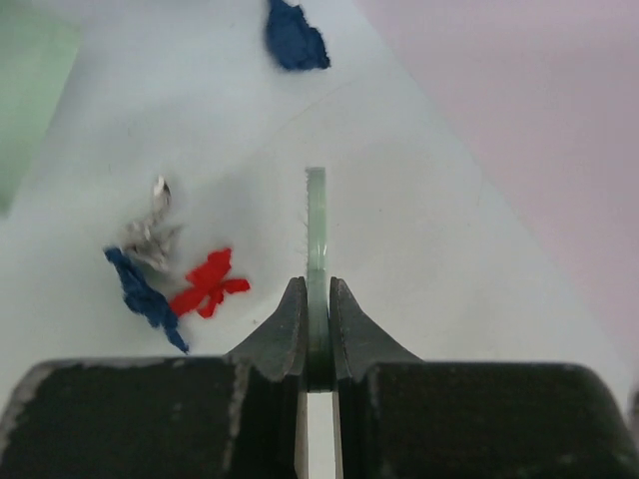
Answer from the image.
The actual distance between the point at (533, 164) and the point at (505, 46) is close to 17 cm.
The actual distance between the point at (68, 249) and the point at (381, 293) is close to 31 cm.
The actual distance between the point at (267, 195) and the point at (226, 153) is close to 6 cm.
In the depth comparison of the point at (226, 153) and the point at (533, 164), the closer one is the point at (226, 153).
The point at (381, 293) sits 45 cm from the camera.
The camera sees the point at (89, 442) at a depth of 3 cm.
